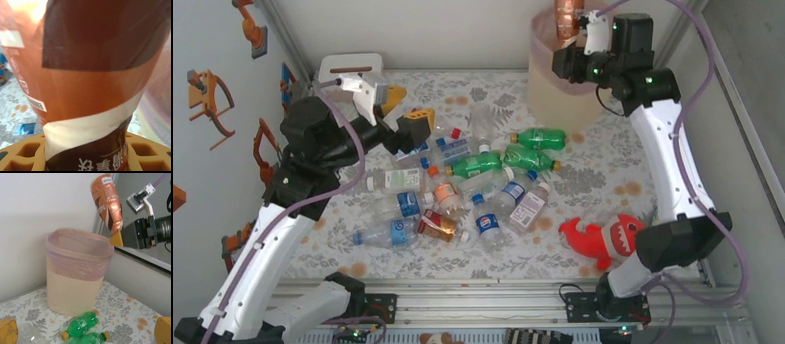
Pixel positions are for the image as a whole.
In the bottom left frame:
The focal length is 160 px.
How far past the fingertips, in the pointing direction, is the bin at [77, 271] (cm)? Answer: ~38 cm
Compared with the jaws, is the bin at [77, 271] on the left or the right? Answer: left
